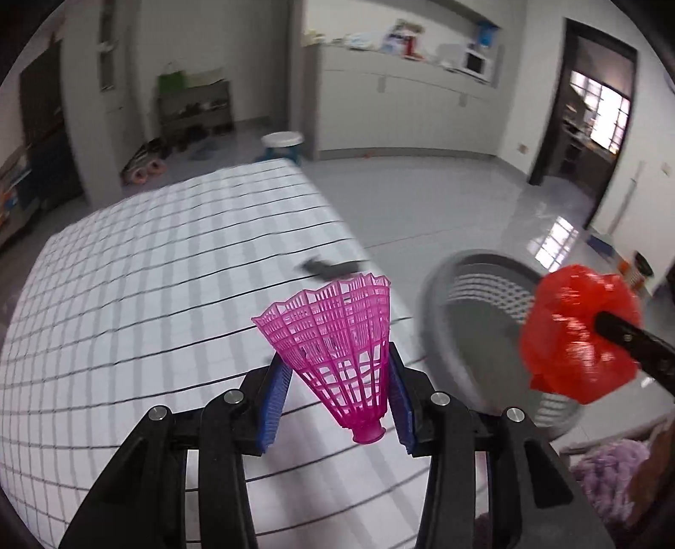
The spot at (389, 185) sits 147.8 centimetres from the camera.
